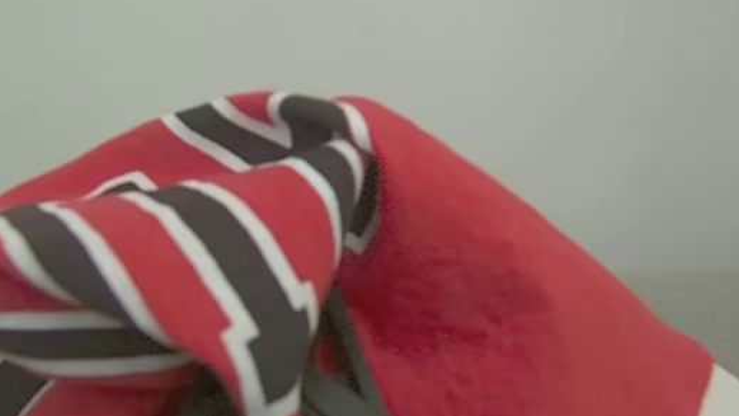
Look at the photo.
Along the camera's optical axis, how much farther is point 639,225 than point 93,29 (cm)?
Around 15.2 centimeters.
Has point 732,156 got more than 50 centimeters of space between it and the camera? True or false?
True.
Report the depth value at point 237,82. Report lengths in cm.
Around 66.5 centimeters.
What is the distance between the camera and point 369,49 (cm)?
Around 67.4 centimeters.
